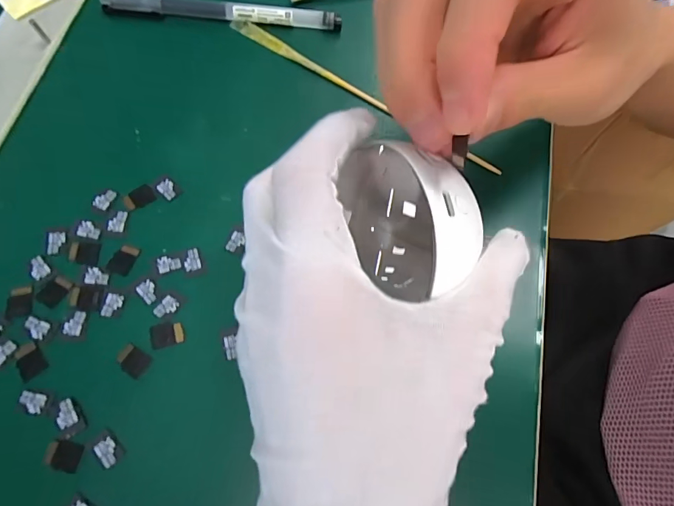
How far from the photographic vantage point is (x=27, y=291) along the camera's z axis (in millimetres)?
212

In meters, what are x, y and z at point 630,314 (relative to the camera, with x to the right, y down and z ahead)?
(0.273, 0.057, 0.363)

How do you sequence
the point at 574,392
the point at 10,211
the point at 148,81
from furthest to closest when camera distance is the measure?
the point at 574,392 > the point at 148,81 > the point at 10,211

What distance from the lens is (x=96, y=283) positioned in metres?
0.213

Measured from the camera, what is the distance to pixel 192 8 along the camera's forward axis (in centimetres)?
26.8

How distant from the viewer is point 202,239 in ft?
0.729

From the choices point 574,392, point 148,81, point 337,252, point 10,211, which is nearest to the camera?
point 337,252

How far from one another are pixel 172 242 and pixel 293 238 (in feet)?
0.374

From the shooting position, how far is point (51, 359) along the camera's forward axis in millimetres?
202

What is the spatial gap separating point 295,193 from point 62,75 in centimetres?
20.8

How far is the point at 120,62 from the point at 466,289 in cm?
24.6

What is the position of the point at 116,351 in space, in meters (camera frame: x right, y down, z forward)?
(-0.103, 0.046, 0.203)

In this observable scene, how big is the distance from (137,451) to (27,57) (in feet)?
0.770

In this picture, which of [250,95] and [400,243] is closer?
[400,243]

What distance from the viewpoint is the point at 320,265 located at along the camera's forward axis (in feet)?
0.421

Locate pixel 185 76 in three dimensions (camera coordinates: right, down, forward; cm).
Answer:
(-9.1, -10.6, 25.7)

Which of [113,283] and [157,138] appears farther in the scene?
[157,138]

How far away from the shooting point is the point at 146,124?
245mm

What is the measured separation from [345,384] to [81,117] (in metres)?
0.223

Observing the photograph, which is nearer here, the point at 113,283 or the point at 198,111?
the point at 113,283

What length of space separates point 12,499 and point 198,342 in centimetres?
9.3

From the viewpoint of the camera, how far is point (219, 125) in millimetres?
244

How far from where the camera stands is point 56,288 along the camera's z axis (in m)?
0.212
